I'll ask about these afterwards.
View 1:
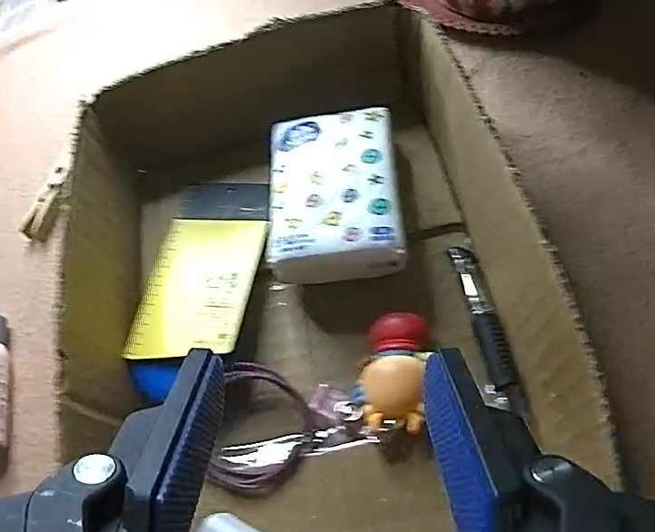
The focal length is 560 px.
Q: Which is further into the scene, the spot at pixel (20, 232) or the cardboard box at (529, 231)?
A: the spot at pixel (20, 232)
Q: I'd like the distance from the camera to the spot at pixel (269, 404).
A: 8.8 inches
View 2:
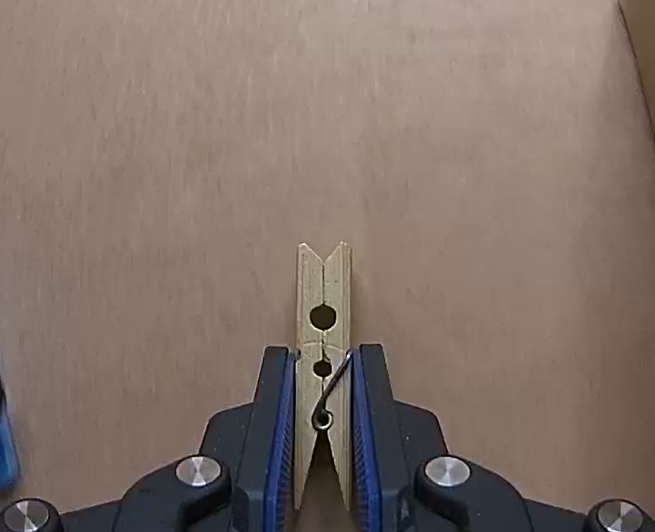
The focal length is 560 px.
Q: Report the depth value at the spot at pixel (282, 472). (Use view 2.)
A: 3.4 inches
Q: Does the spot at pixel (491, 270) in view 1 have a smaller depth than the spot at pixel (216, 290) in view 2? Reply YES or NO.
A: NO
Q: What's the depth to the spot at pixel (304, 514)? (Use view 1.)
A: 7.9 inches
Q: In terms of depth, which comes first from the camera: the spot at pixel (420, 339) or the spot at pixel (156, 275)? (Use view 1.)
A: the spot at pixel (420, 339)
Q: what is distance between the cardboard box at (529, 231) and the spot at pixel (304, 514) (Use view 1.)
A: 5.2 inches
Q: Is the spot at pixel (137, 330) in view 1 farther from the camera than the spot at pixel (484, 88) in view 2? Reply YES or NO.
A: YES
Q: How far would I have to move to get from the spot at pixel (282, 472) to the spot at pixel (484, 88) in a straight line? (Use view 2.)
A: 4.1 inches
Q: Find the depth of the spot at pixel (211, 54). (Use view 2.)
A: 6.2 inches
